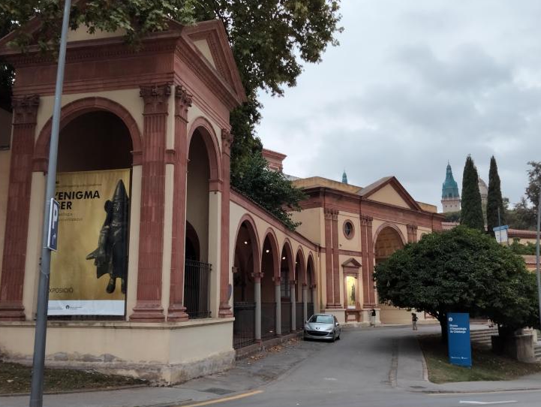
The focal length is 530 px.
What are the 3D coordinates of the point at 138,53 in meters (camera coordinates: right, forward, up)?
(-3.46, 13.87, 3.92)

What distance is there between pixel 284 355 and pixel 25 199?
1173cm

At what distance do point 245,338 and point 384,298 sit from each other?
7.09 metres

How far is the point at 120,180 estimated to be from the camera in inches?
542

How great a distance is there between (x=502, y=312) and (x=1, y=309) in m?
19.1

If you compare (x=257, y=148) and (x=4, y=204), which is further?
(x=257, y=148)

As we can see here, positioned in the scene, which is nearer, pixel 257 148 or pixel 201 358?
pixel 201 358

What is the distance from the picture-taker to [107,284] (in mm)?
13278

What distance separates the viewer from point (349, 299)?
3970cm

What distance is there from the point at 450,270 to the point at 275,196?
13.1 m

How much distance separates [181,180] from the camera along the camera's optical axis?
1363 centimetres

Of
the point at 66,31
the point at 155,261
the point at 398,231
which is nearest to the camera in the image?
the point at 66,31

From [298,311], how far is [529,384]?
45.9ft

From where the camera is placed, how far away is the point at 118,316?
13023 mm

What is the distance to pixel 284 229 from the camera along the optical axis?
91.2 feet

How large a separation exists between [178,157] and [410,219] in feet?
121

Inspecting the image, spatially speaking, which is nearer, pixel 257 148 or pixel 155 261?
pixel 155 261

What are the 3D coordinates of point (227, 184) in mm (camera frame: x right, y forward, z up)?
(-1385, 17201, 620)

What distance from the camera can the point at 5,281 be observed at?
44.5ft

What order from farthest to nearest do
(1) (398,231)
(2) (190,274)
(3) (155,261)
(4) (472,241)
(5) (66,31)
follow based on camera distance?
1. (1) (398,231)
2. (4) (472,241)
3. (2) (190,274)
4. (3) (155,261)
5. (5) (66,31)

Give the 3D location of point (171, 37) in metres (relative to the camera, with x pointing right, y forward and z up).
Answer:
(-2.50, 13.36, 4.18)

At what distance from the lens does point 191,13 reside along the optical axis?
43.0 ft

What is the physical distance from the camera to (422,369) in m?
18.4
